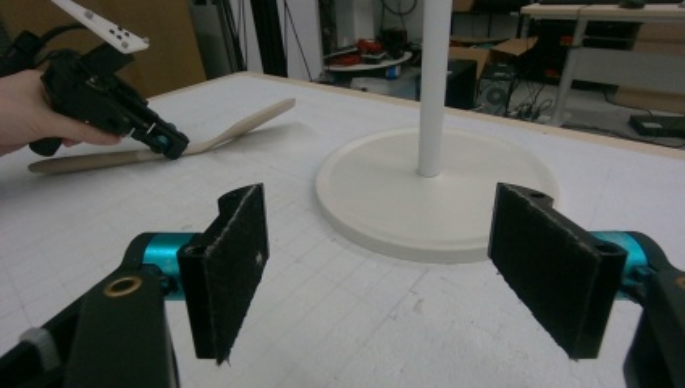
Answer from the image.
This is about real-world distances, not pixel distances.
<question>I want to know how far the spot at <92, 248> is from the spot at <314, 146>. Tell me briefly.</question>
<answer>Around 235 millimetres.</answer>
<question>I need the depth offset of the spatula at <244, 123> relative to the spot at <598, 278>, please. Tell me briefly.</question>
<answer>Roughly 361 millimetres farther from the camera.</answer>
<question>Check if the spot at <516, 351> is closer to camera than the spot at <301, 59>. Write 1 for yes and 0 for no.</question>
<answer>1</answer>
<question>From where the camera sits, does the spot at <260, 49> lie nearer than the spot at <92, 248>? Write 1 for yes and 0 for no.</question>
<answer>0</answer>
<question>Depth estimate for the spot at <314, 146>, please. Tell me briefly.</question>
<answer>Around 412 millimetres.</answer>
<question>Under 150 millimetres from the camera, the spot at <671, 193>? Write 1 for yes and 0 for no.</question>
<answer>0</answer>
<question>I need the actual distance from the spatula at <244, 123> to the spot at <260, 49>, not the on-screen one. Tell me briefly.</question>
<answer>Best guess: 1260 millimetres.</answer>
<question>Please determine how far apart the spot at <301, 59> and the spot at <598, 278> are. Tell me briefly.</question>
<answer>Roughly 2332 millimetres in a straight line.</answer>
